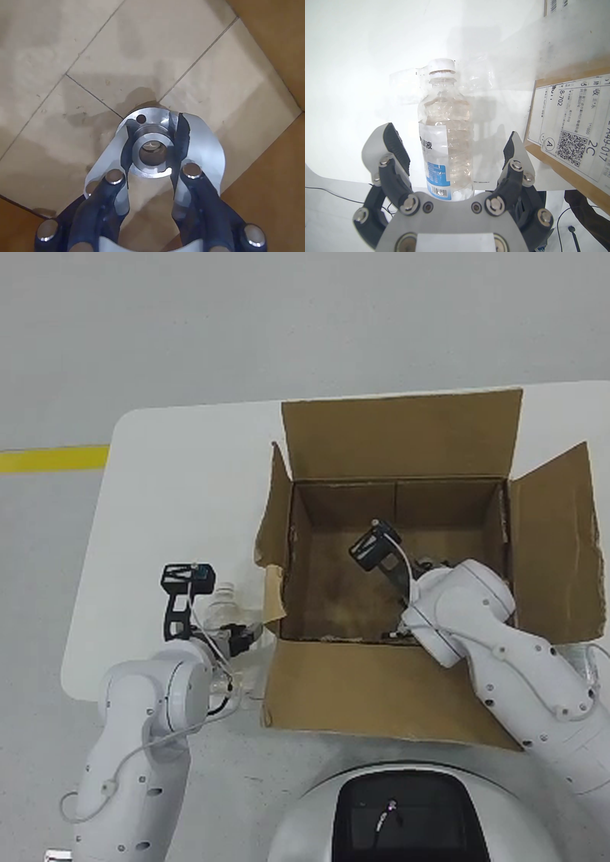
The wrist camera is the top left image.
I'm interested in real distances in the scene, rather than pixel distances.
The straight-line distance between point [258, 250] and point [153, 96] is 109 mm.
From where the picture was taken, point [302, 18] is about 92 mm away.
Along the camera's viewing axis, point [161, 19] is 124 mm out.
The camera is separated from point [258, 250] by 61 mm.
The camera is separated from point [105, 141] by 144 mm.
The camera sees point [81, 229] at a depth of 64 mm.
Along the camera's viewing axis, point [240, 115] is 157 mm out.
